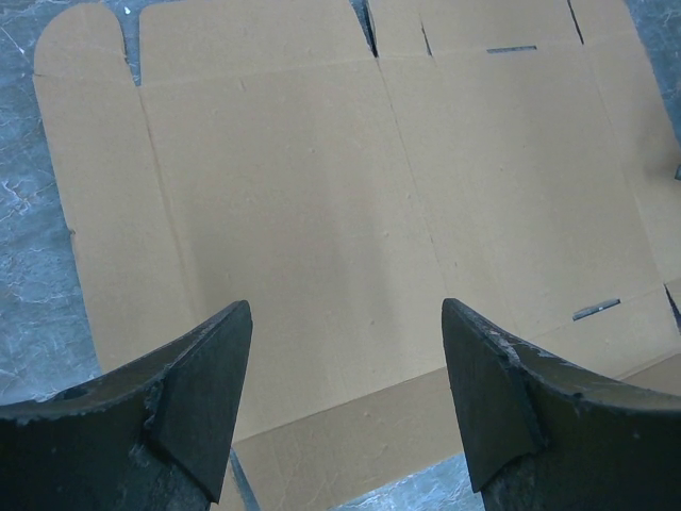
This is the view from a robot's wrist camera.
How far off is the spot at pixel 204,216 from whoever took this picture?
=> Estimated at 28.4 centimetres.
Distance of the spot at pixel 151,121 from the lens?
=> About 28.4 centimetres.
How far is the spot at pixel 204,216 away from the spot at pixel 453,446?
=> I get 24.8 centimetres.
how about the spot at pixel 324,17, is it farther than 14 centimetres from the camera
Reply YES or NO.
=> YES
